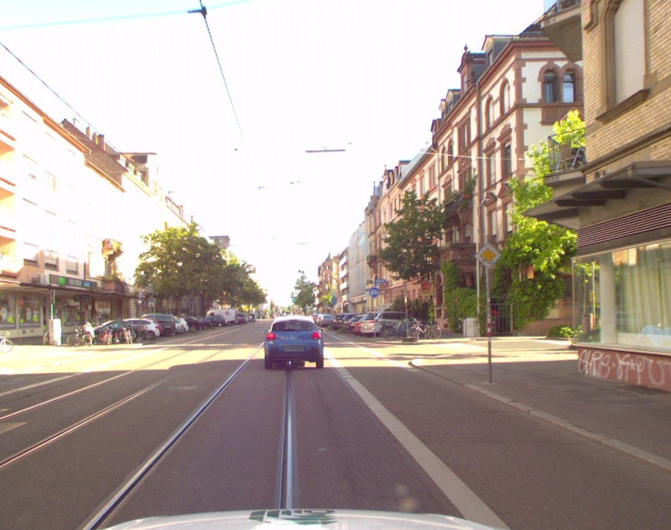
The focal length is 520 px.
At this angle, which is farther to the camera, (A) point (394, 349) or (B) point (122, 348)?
(B) point (122, 348)

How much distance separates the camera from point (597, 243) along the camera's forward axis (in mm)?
11877

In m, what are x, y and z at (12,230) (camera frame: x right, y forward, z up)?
(-19.77, 30.36, 2.09)

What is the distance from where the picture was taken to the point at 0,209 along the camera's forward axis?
3087cm

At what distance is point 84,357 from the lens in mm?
19937

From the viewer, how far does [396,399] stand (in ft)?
30.3

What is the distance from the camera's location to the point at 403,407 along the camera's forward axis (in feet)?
27.5

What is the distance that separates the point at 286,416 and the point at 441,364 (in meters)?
8.12

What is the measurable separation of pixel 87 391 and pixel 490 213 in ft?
95.1

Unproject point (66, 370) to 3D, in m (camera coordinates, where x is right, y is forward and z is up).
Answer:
(-8.35, 15.18, -3.20)

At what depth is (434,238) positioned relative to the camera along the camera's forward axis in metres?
46.7

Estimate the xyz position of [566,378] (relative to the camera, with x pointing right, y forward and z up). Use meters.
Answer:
(4.78, 11.33, -2.40)

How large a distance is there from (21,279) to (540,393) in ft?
105

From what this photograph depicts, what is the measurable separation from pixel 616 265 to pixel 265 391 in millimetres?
8032

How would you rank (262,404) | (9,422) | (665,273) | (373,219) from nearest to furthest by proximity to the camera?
1. (9,422)
2. (262,404)
3. (665,273)
4. (373,219)

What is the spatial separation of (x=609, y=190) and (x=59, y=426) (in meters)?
10.8

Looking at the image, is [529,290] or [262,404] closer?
[262,404]

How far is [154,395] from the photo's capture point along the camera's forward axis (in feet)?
31.7

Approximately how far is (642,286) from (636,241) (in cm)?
141

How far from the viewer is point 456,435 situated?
256 inches

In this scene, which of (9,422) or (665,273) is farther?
(665,273)

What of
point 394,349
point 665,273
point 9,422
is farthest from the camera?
point 394,349

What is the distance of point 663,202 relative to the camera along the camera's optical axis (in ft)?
32.5
